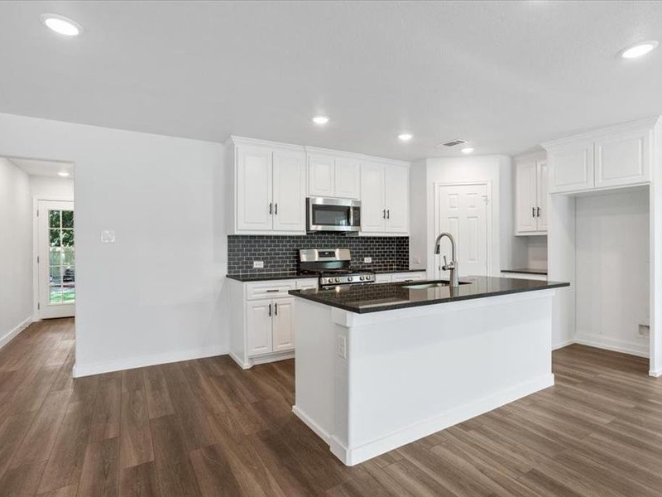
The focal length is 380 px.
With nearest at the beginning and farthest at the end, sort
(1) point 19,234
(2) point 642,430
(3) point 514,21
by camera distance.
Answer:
(3) point 514,21
(2) point 642,430
(1) point 19,234

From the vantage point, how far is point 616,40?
2.15m

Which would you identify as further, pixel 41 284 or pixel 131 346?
pixel 41 284

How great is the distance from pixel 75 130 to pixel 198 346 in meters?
2.51

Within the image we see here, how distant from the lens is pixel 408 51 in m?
2.31

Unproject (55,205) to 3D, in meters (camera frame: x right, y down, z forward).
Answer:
(-4.70, -0.73, 6.58)

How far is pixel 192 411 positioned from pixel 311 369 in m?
1.03

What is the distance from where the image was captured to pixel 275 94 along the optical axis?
9.73 ft

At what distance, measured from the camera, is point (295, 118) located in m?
3.54

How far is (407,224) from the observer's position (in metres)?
5.45

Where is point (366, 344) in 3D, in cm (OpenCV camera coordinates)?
(21, 57, 226)

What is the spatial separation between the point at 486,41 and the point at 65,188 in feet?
23.2

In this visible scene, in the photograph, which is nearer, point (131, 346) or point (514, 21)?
point (514, 21)

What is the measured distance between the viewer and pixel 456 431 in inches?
101

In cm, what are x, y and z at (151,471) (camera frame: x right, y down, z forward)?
(-100, 124, 214)

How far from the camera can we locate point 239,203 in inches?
165

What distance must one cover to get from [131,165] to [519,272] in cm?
460

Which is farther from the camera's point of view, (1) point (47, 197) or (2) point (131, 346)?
(1) point (47, 197)

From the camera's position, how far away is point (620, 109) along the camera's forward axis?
10.8 ft

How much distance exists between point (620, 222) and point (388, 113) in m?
3.11

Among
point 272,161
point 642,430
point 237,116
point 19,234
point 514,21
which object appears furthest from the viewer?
point 19,234

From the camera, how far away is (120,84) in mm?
2782

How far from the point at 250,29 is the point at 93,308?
313 cm
